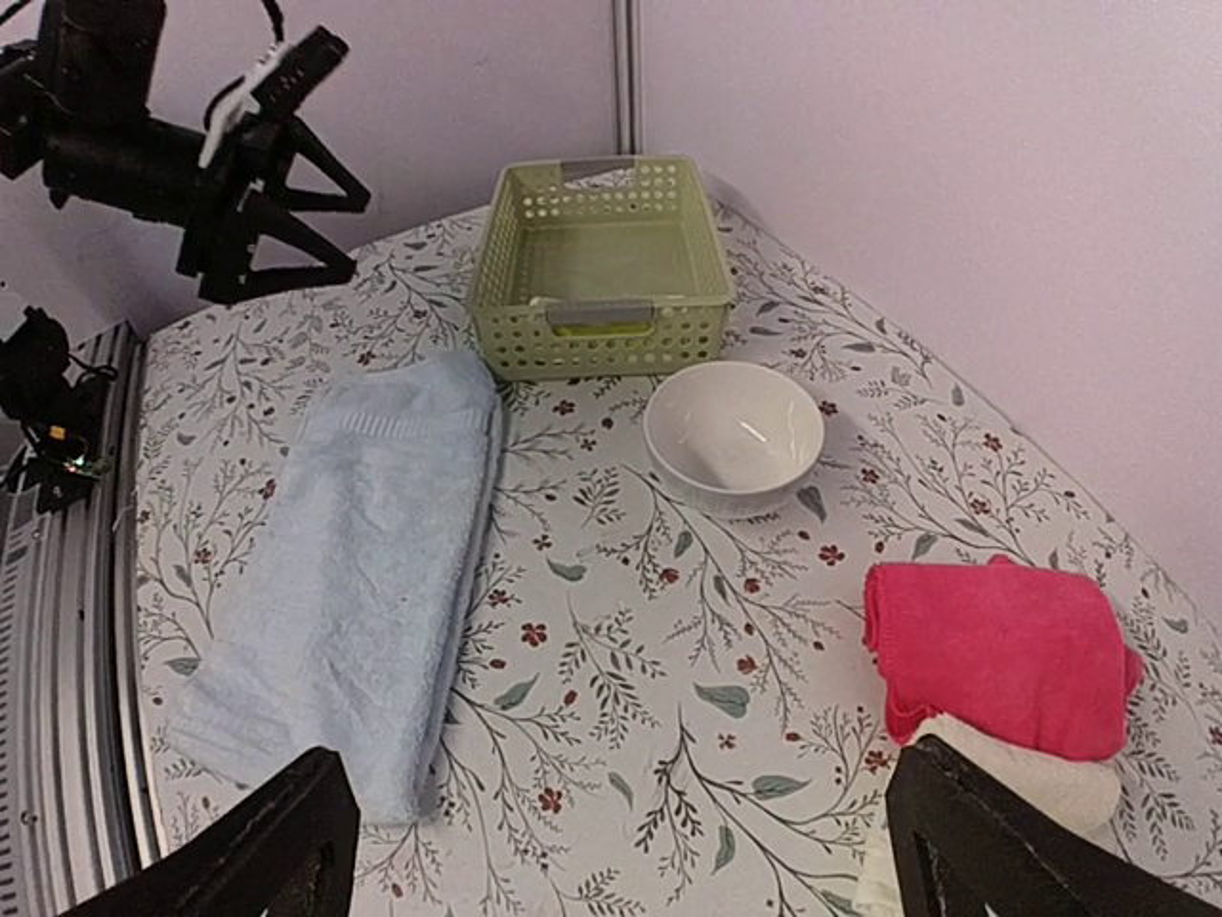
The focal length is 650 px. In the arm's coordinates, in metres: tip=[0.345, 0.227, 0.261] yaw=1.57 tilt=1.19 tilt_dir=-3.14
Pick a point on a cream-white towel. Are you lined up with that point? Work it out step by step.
Cream-white towel: pixel (1075, 793)
Spot straight below the gripper: (634, 898)
Error right in the picture ≈ 0.232 m
Error up in the picture ≈ 0.011 m
Picture right, in the arm's axes = (cos(yaw), sin(yaw)) = (cos(1.57), sin(1.57)) = (0.001, 1.000)
Picture up, in the arm's axes = (-sin(yaw), cos(yaw)) = (-1.000, 0.001)
Move = error right × picture right + error up × picture up = 0.232 × (0.001, 1.000) + 0.011 × (-1.000, 0.001) = (-0.011, 0.232) m
New position = tip + move = (0.345, 0.227) + (-0.011, 0.232) = (0.334, 0.459) m
Distance to move = √((-0.011)² + 0.232²) = 0.232 m
Lined up (within 0.02 m)? 0.232 ≥ 0.02, so no
